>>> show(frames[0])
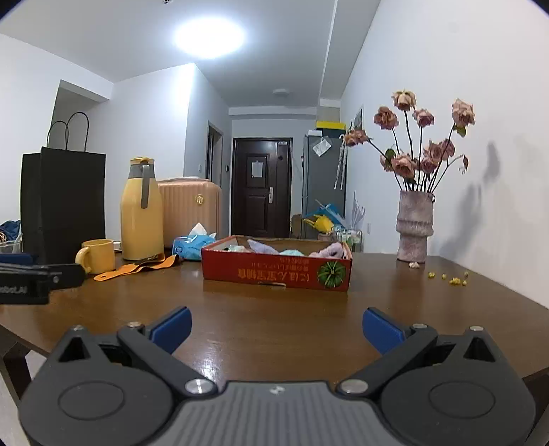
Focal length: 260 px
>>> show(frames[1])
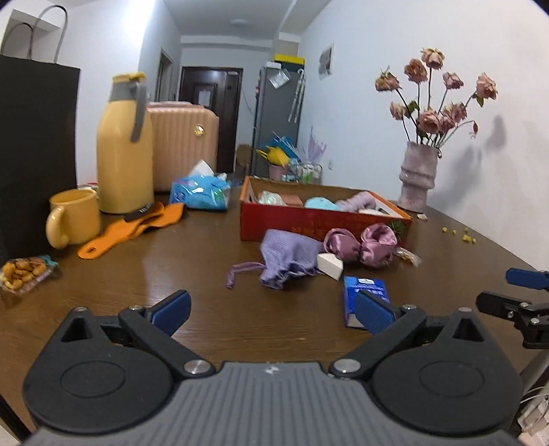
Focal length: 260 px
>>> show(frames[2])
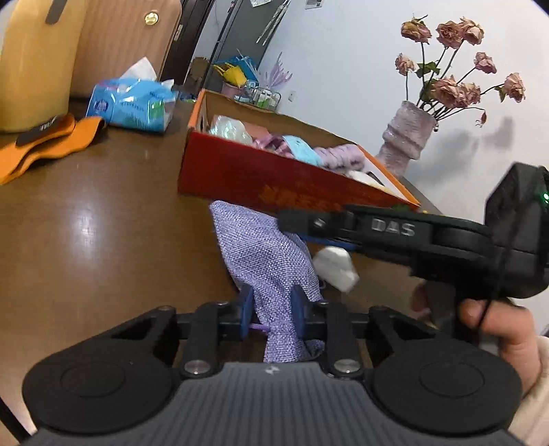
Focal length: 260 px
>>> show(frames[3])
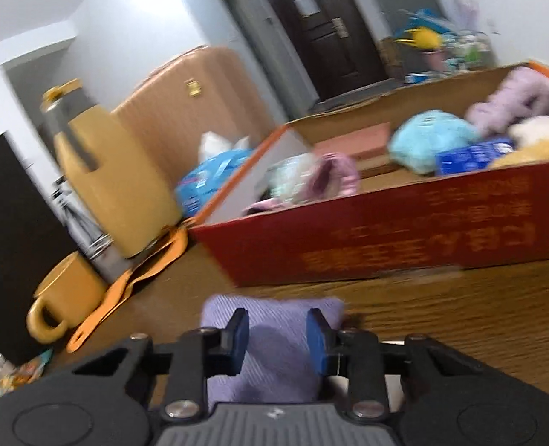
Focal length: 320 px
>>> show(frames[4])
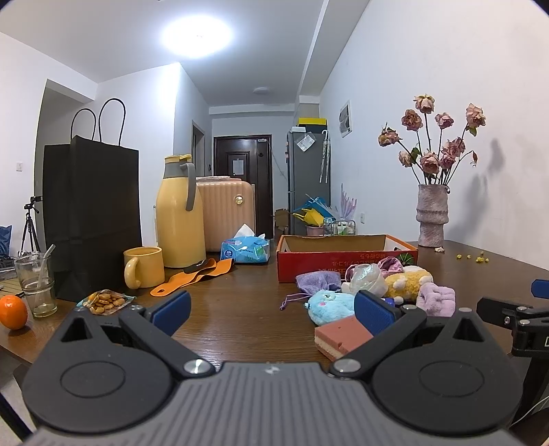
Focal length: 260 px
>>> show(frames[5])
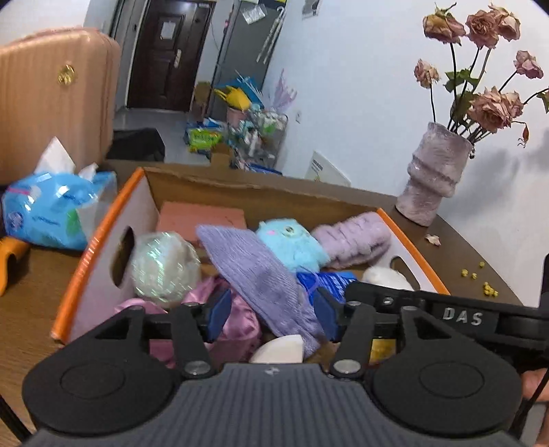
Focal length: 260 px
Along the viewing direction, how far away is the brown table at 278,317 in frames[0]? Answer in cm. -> 40.5 cm
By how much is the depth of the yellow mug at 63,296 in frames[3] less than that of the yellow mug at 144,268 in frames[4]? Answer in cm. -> 13.2 cm
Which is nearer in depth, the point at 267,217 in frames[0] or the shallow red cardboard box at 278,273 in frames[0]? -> the shallow red cardboard box at 278,273 in frames[0]
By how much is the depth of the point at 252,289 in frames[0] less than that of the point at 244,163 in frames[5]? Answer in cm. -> 151.2 cm
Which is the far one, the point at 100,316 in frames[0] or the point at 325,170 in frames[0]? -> the point at 325,170 in frames[0]
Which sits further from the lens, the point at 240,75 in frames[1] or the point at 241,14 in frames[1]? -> the point at 240,75 in frames[1]
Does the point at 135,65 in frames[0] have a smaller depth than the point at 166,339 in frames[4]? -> no
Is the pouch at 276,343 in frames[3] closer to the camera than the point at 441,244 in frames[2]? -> no
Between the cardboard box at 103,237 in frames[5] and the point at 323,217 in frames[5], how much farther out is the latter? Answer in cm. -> 18.1 cm
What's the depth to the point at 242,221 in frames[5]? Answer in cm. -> 30.0 cm
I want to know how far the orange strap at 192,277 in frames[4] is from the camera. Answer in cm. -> 58.2 cm
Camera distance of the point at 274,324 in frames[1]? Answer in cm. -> 26.3 cm
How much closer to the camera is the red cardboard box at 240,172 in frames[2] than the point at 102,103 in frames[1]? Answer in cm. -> 191.3 cm
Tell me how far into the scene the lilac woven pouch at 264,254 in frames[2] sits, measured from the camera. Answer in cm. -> 16.2 cm
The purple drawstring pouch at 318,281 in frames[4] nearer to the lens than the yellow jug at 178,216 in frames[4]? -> yes
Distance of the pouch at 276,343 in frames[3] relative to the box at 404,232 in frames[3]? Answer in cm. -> 9.7 cm
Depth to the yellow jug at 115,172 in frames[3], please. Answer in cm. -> 44.5 cm
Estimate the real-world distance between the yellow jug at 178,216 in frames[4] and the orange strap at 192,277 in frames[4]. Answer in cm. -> 17.6 cm
